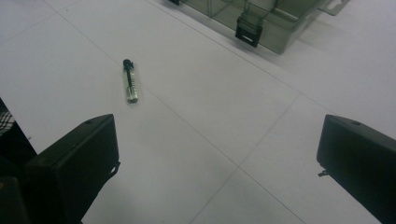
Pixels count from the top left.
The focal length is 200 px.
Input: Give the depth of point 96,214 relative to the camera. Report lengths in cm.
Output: Roughly 15cm from the viewpoint.
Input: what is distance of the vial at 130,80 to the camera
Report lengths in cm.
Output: I'd say 20cm.
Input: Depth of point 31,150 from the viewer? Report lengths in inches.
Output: Close to 7in.
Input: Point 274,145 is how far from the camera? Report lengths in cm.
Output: 17cm from the camera.
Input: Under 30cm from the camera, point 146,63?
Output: yes
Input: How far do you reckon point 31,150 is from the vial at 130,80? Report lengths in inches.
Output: Looks like 4in.
